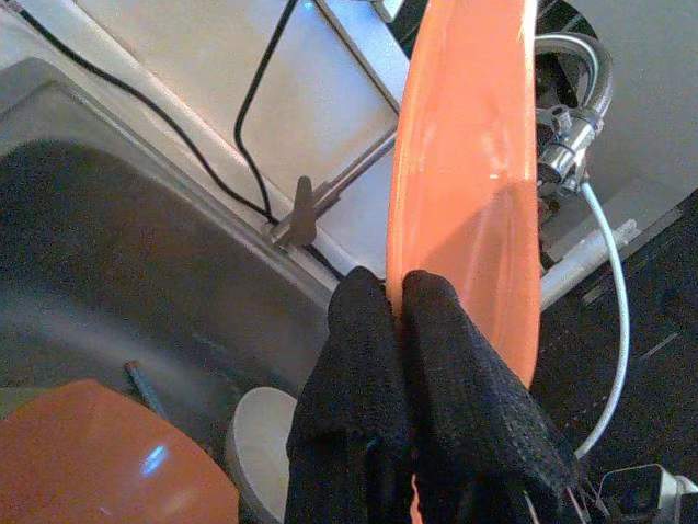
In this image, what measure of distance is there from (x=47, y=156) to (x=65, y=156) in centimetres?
1.6

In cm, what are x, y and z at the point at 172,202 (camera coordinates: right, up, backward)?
(-15.5, 5.2, -39.1)

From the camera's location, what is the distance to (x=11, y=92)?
0.920 ft

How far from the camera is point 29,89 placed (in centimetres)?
29.9

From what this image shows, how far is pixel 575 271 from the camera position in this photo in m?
0.59

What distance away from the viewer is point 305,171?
20.73 inches

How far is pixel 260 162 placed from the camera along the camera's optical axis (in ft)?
1.67

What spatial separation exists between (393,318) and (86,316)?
1.337 feet

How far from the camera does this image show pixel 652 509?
22.6 centimetres

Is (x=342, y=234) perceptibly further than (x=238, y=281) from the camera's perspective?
Yes

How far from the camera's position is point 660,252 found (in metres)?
0.53

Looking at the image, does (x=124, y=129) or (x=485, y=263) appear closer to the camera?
(x=485, y=263)

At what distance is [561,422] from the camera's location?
485 millimetres

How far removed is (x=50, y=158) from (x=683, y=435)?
578 millimetres

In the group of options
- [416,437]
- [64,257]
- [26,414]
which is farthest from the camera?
[64,257]

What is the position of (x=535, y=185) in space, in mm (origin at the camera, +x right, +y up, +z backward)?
(92, 38, -218)

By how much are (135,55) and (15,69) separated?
128 mm

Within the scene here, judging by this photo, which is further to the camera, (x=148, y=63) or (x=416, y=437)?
(x=148, y=63)

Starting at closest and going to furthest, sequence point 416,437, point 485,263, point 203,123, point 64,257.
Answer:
point 416,437 < point 485,263 < point 64,257 < point 203,123

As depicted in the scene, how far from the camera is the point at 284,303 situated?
48.7 centimetres

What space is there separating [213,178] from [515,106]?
0.34 m

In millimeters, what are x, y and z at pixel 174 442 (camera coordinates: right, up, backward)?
(-132, -137, -337)

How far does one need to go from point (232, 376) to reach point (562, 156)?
1.305 ft
